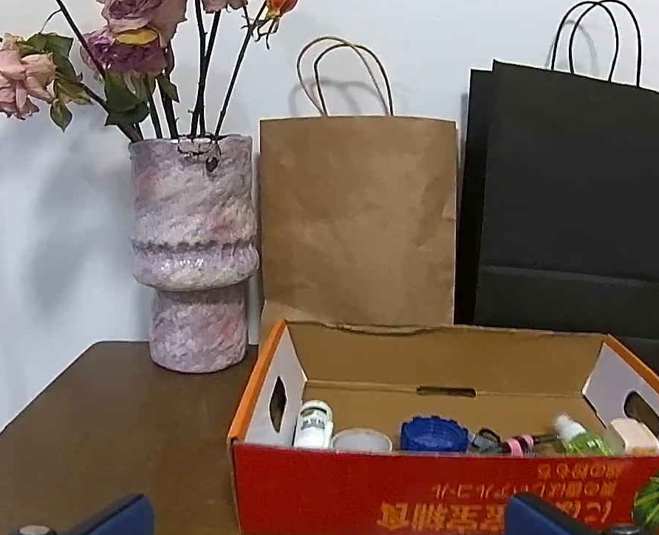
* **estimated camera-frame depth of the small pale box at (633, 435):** 368 millimeters
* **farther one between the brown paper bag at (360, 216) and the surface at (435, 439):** the brown paper bag at (360, 216)
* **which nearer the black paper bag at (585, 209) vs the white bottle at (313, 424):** the white bottle
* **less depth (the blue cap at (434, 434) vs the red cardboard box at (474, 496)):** the red cardboard box
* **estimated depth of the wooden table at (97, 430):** 440 millimeters
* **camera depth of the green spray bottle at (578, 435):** 393 millimeters
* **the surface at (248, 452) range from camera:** 300 millimeters
